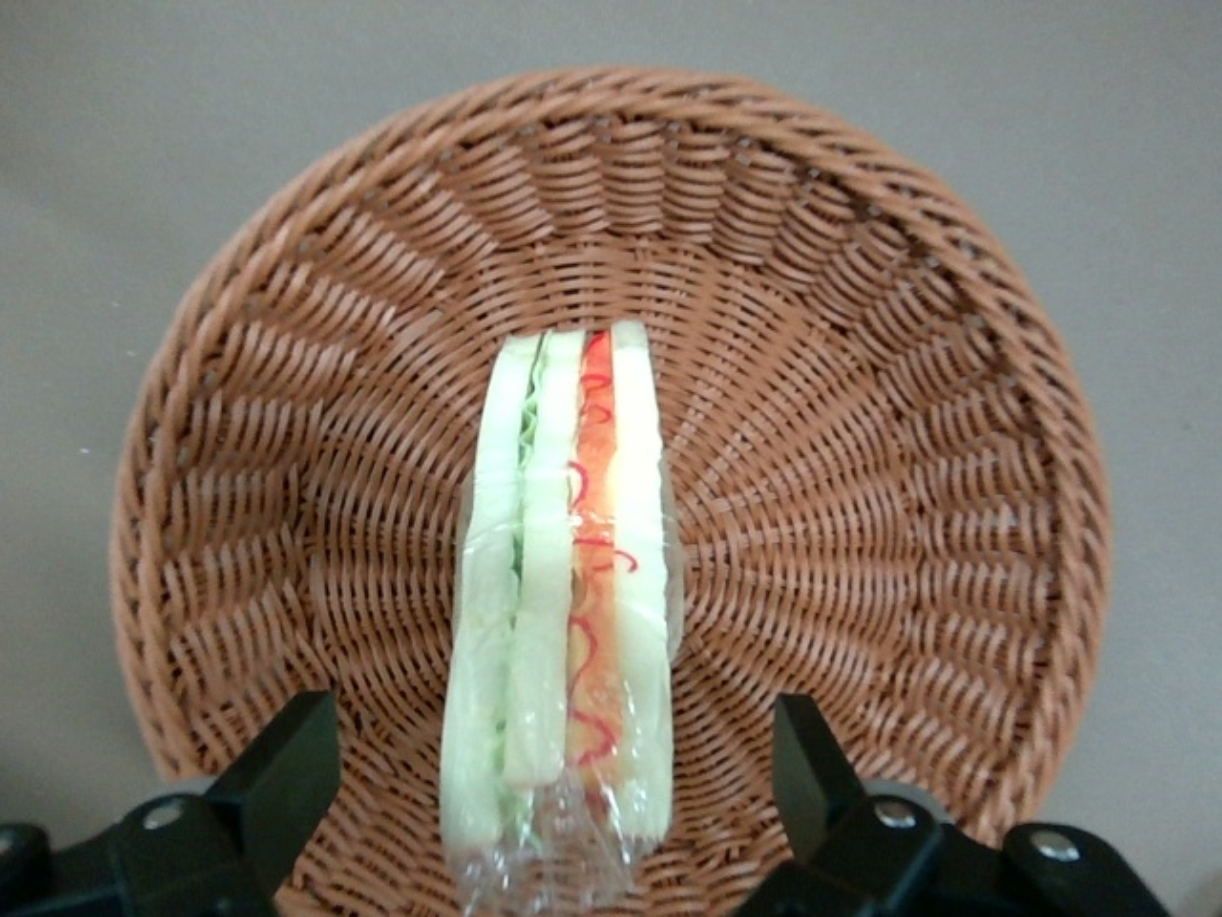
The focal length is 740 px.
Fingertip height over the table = 10.8 cm
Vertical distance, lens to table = 26.7 cm
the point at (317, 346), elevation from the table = 2.6 cm
